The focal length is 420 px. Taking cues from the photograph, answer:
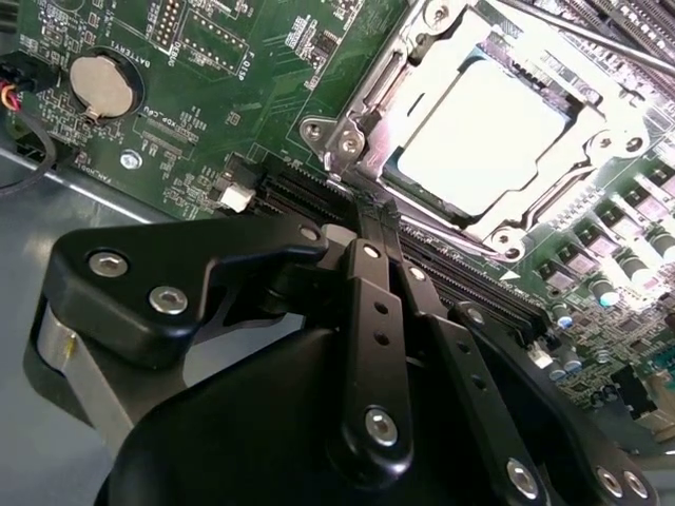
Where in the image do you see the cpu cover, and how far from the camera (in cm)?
[364,117], 13.7 cm

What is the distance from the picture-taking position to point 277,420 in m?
0.06

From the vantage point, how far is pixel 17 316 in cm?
21.0

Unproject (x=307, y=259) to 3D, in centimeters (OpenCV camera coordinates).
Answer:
(-0.7, 0.2, 10.9)

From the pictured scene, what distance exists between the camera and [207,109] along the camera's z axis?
143mm

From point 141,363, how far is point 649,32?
0.512ft

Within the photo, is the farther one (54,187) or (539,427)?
(54,187)

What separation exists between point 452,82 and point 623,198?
0.08m

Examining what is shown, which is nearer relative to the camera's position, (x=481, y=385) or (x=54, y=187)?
(x=481, y=385)

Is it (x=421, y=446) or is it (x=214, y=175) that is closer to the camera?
(x=421, y=446)

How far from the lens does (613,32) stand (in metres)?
0.12

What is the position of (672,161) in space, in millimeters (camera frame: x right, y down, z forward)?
(117, -31, 144)

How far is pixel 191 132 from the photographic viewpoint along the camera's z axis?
14.8 centimetres

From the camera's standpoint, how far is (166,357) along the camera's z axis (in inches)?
2.77

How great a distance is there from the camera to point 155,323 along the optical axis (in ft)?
0.22

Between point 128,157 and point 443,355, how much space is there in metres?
0.13

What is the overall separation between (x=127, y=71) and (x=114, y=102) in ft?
0.04

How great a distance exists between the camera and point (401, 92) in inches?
5.07
